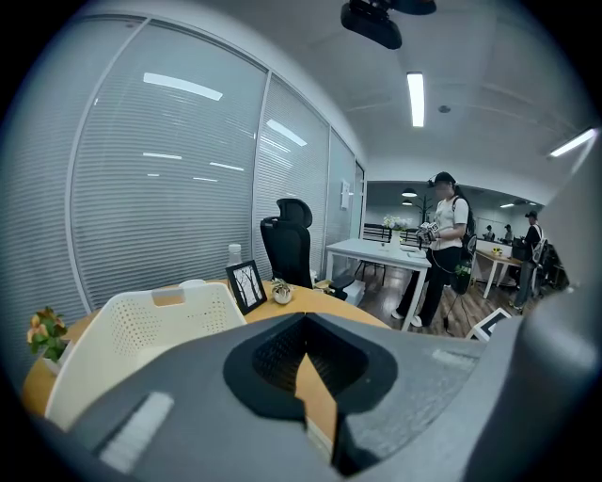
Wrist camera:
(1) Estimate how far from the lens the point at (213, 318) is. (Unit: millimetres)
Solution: 270
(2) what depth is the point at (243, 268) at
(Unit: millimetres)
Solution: 428
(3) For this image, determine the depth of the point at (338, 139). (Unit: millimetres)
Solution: 1783
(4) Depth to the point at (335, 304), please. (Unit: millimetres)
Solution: 471
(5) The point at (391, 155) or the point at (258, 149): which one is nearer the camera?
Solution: point at (258, 149)
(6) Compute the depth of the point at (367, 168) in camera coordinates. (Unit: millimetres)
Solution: 3060
